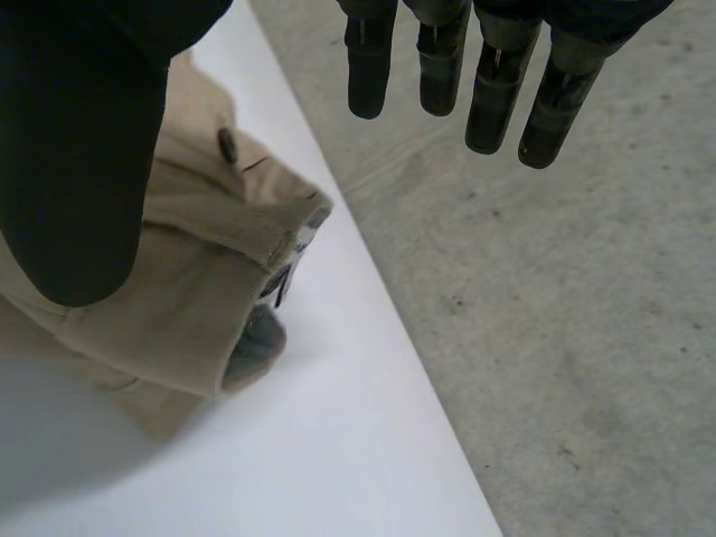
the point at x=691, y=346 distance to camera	45 cm
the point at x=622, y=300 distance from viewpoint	48 cm
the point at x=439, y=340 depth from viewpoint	56 cm
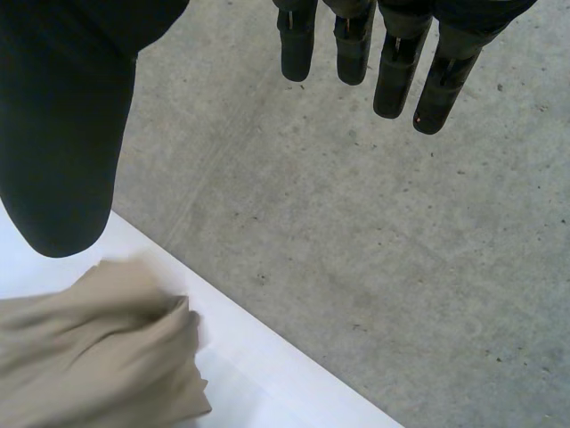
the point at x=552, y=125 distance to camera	57 cm
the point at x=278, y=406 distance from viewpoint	54 cm
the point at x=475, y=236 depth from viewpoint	61 cm
